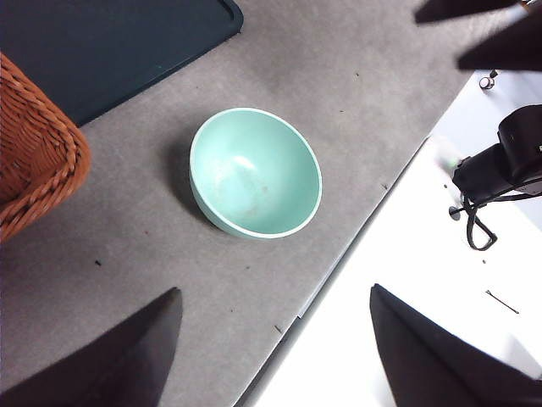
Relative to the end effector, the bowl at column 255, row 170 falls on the left.
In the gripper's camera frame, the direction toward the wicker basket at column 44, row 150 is up.
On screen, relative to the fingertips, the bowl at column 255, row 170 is higher.
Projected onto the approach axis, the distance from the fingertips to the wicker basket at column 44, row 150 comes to 0.16 m.
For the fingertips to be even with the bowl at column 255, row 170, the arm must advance 0.26 m.
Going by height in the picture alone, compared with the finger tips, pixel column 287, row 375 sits lower.
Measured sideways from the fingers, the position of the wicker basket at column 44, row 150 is 0.16 m left.
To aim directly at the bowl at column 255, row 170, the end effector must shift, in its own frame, down.
